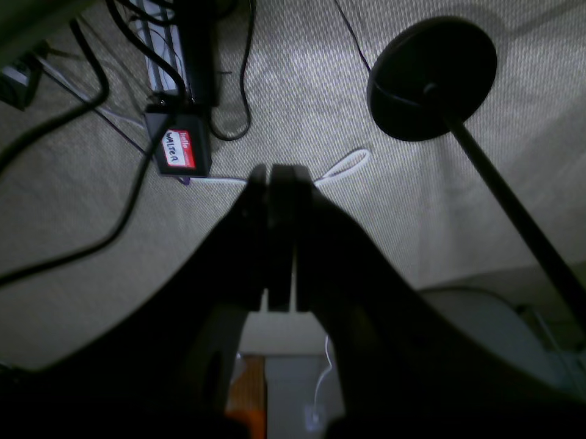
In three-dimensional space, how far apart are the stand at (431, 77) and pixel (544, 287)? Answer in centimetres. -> ~97.2cm
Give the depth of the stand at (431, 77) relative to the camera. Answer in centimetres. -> ~58.3cm
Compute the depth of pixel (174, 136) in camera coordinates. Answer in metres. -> ~0.567m
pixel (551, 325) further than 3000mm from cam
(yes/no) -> no
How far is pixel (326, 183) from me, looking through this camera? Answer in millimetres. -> ~777mm
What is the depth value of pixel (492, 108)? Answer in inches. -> ~25.7in
